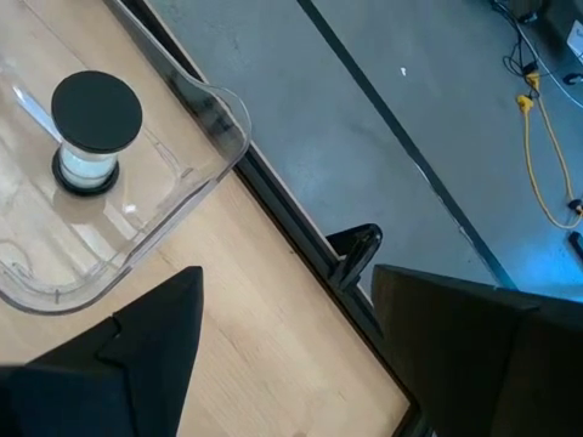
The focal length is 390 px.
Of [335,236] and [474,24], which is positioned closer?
[335,236]

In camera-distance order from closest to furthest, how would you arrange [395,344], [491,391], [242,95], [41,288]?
[491,391] → [395,344] → [41,288] → [242,95]

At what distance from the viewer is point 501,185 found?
2107 millimetres

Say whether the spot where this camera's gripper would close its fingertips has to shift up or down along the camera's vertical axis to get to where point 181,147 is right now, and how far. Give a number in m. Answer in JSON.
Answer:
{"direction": "up", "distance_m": 0.079}

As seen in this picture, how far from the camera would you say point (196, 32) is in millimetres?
1381

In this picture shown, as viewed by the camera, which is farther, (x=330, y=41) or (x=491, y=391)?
(x=330, y=41)

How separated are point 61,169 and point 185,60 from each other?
0.15 metres

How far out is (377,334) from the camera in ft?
1.25

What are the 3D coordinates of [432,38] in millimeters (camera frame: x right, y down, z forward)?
(725, -932, 2098)

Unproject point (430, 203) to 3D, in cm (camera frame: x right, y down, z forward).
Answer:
(60.7, -6.7, 180.1)

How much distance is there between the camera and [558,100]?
2619mm

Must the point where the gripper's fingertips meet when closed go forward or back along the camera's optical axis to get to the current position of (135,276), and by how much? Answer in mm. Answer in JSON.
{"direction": "forward", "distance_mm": 182}

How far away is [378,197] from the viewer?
164.6cm

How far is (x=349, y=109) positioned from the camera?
167.4 cm

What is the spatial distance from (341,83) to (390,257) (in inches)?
29.69

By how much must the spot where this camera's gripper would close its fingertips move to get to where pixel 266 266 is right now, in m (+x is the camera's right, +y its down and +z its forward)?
(-0.024, 0.025, 0.242)

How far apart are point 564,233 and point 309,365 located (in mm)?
2470

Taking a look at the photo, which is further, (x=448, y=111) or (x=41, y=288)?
(x=448, y=111)

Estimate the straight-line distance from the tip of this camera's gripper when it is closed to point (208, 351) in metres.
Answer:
0.23

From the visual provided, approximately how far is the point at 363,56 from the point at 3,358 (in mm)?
1832

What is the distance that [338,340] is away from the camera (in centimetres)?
37.4

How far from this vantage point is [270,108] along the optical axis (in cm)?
147.1

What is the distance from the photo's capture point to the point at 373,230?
38.3 cm

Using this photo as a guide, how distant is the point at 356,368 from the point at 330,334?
0.04 metres

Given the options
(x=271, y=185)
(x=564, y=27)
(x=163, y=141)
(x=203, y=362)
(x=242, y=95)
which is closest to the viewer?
(x=203, y=362)

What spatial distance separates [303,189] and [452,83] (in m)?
1.16

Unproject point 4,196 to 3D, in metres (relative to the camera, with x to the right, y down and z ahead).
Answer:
(-0.200, -0.016, 0.257)
